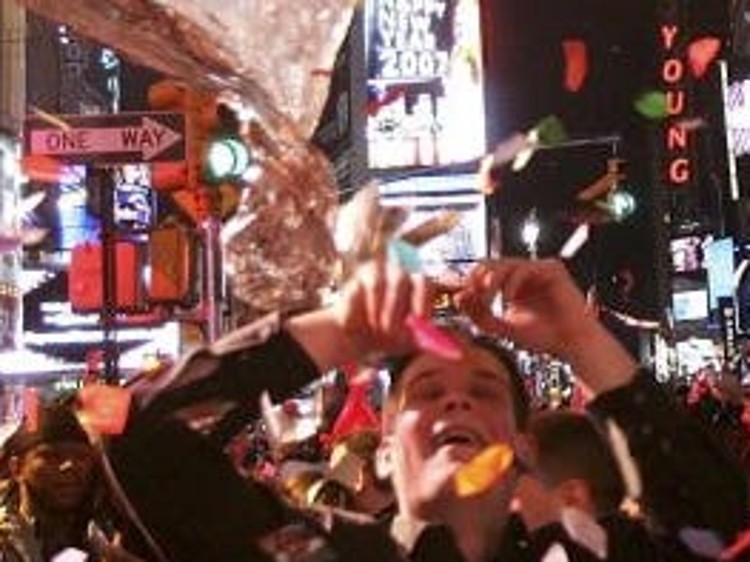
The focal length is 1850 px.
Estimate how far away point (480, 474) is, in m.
2.979
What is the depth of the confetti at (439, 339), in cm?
299.2
